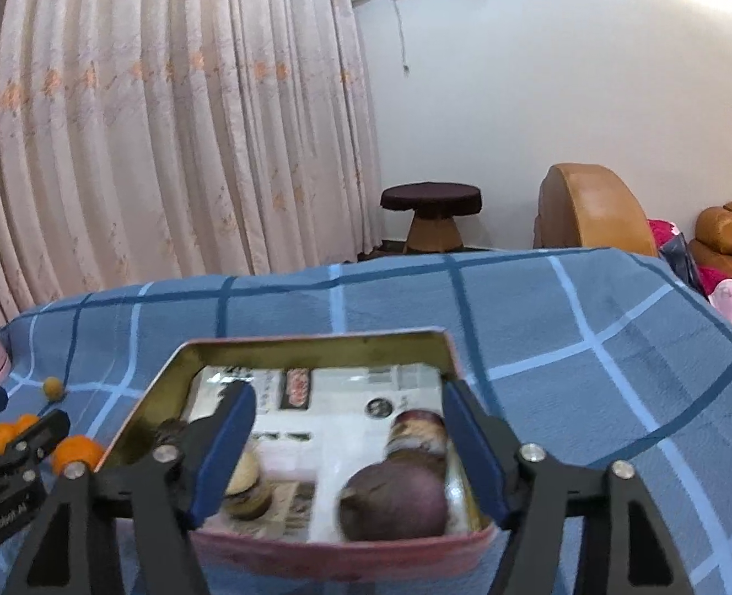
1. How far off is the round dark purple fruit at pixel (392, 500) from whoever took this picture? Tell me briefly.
The round dark purple fruit at pixel (392, 500) sits 114 millimetres from the camera.
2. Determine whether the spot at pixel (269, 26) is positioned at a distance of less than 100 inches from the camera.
Yes.
